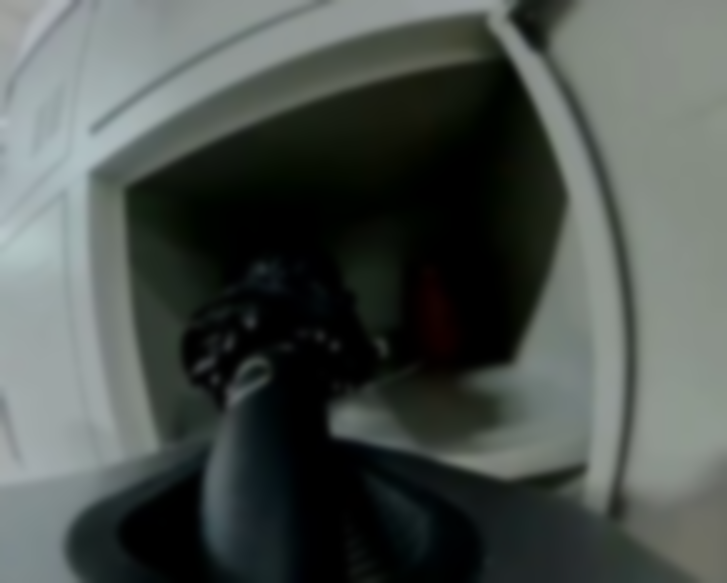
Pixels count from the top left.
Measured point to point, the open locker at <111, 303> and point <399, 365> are 0.338 meters apart.
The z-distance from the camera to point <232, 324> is 0.103 meters.
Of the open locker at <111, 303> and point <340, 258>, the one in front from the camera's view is the open locker at <111, 303>.
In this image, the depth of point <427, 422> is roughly 0.211 meters.
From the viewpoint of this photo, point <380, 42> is 0.110 meters away.
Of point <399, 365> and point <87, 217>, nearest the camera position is point <87, 217>.
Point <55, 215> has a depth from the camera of 0.127 meters.
